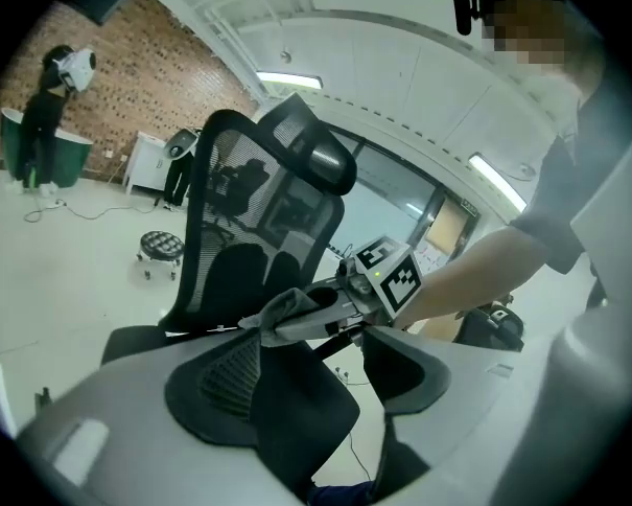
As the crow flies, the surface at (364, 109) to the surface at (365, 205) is 1.8 m.
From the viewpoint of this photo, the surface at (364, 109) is 2.2 m away.
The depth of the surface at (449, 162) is 1.9 m.
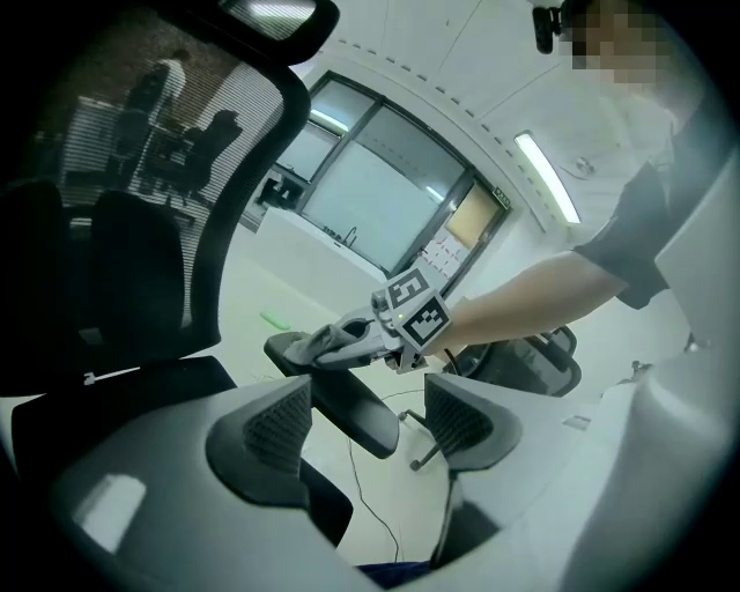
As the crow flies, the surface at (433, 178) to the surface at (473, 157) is 0.7 m.
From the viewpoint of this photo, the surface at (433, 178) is 2.2 m away.
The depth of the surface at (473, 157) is 2.0 m.
